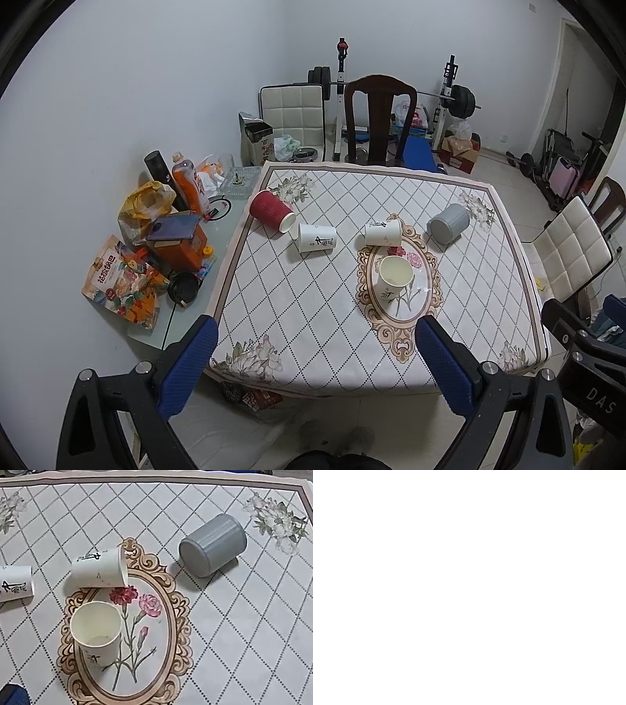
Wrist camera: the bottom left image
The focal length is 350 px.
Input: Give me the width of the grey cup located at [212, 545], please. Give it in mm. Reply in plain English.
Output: It measures about 82 mm.
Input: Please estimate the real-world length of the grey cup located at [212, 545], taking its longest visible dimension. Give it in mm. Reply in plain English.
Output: 134 mm.
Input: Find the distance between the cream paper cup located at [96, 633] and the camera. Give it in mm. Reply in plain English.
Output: Looks like 480 mm.
